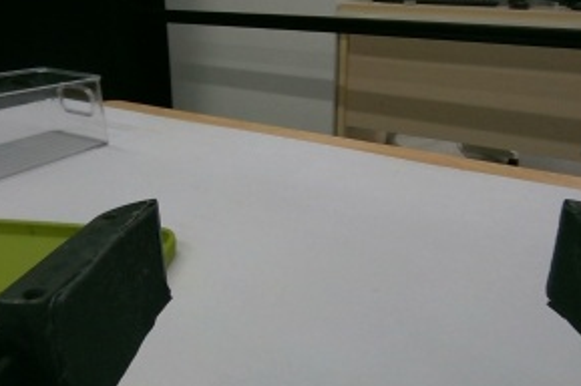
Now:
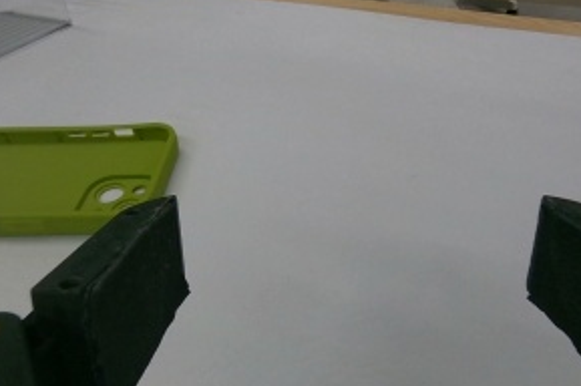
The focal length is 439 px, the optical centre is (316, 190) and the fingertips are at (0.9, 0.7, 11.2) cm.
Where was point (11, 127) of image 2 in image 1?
[37, 221]
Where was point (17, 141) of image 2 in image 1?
[39, 233]
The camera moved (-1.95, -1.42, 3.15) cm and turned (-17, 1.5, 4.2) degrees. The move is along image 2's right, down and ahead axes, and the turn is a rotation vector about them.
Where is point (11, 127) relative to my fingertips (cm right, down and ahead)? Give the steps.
In image 1: (37, 221)
Lens distortion: small, but there's too little parallax to triangulate reliably
Estimated depth ≈ 25.5 cm
Right of the camera ≈ -18.0 cm
Down from the camera ≈ -3.7 cm
From the fingertips = (right, down, depth) - fingertips = (-18.0, -3.7, 25.5) - (0.9, 0.7, 11.2) = (-18.9, -4.4, 14.3) cm
Between the fingers? no
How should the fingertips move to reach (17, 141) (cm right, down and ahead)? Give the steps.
In image 1: (39, 233)
Lens distortion: small, but there's too little parallax to triangulate reliably
Estimated depth ≈ 25.5 cm
Right of the camera ≈ -17.6 cm
Down from the camera ≈ -2.9 cm
From the fingertips = (right, down, depth) - fingertips = (-17.6, -2.9, 25.5) - (0.9, 0.7, 11.2) = (-18.5, -3.6, 14.3) cm
Between the fingers? no
